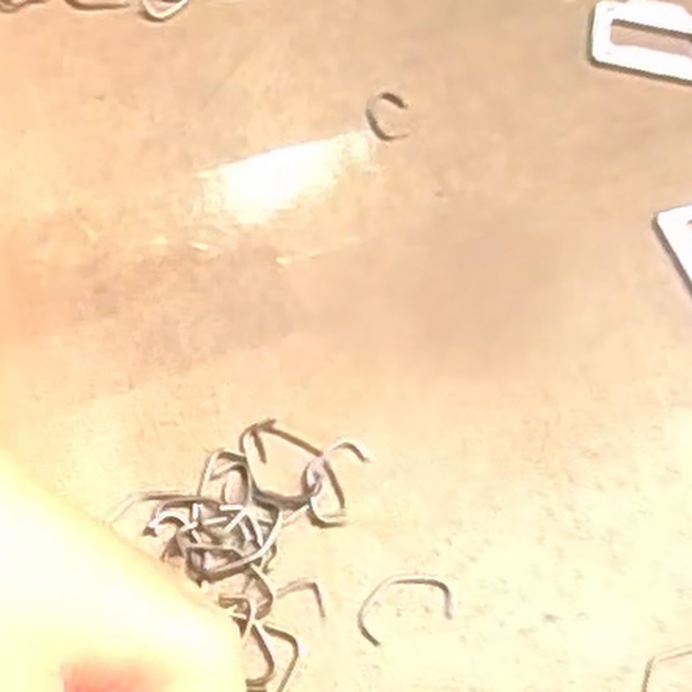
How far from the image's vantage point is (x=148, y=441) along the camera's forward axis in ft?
1.094

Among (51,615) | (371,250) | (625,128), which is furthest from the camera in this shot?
(625,128)

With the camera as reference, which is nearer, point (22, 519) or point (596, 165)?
point (22, 519)

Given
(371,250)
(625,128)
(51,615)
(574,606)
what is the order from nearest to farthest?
(51,615) → (574,606) → (371,250) → (625,128)

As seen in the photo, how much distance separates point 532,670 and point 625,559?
4.9 centimetres

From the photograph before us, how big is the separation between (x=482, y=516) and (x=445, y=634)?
41 millimetres

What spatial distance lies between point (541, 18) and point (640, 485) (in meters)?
0.208

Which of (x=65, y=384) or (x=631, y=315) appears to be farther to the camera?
(x=631, y=315)

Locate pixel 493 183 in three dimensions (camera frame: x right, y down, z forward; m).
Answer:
(0.056, -0.062, 0.399)

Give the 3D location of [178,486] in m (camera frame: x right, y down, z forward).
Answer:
(-0.054, 0.045, 0.327)

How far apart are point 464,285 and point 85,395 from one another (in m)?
0.142

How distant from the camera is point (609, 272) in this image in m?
0.388

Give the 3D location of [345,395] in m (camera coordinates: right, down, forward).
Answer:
(0.000, 0.017, 0.352)

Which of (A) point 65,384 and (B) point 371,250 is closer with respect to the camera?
(A) point 65,384

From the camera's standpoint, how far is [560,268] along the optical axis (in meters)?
0.387

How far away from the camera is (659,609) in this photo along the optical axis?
0.329 metres

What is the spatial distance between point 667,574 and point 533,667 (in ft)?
0.182

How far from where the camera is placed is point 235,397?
13.57 inches

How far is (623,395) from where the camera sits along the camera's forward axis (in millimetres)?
365

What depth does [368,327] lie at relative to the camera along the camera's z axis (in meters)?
0.366

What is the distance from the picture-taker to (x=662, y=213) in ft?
1.312

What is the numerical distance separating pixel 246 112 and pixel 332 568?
0.182m

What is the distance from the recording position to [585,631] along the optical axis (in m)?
0.323
